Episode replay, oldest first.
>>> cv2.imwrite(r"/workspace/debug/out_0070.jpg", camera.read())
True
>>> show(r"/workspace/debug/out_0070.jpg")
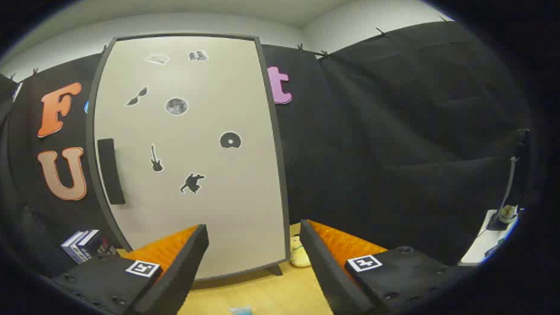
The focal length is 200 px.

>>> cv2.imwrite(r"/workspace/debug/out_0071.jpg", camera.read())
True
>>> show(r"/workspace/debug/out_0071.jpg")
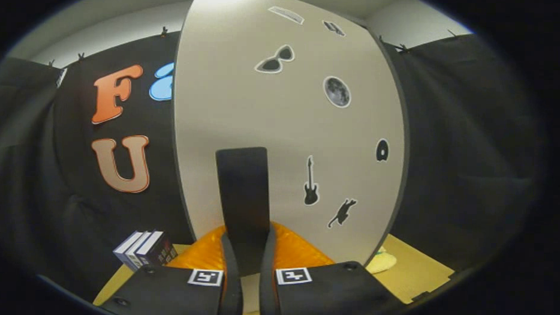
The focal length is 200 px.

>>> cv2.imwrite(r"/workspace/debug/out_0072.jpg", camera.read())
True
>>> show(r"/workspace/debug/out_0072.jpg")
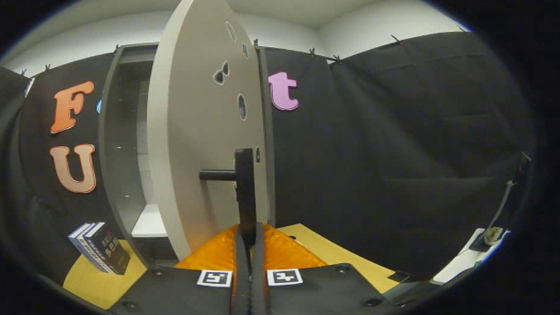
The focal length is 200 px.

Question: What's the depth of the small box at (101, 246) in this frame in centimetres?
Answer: 37.9 cm.

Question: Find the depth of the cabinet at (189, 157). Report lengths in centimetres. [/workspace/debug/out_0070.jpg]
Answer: 33.7 cm.

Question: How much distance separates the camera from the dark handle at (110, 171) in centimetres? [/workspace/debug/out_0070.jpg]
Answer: 23.9 cm.

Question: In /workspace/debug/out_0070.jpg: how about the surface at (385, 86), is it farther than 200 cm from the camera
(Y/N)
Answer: N.

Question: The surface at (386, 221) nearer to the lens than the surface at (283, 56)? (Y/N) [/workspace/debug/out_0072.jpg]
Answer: Y.

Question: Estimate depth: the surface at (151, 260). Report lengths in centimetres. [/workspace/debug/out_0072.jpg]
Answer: 48.9 cm.

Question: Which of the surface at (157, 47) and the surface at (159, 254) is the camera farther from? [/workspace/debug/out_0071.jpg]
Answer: The surface at (157, 47).

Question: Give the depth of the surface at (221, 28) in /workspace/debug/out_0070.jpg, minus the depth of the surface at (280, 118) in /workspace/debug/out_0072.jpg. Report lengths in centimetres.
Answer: 59.7 cm.

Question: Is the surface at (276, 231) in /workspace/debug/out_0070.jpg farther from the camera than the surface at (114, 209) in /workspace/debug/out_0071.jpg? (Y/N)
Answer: N.

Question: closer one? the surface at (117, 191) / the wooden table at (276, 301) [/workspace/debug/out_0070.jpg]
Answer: The surface at (117, 191).

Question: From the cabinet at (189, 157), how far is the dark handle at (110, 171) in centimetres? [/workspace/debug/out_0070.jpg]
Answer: 15.4 cm.

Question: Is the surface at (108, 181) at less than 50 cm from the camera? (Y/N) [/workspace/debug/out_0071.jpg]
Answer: N.

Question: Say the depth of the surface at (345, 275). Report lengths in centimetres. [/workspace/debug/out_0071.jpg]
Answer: 7.1 cm.

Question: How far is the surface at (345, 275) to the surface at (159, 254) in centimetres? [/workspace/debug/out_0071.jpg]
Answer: 56.6 cm.

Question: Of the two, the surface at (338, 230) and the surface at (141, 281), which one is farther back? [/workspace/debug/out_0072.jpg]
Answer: The surface at (338, 230).

